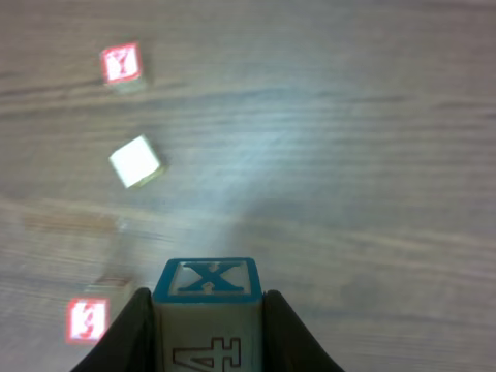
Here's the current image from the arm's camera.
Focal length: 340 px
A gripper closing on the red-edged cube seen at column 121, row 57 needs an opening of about 33 millimeters.
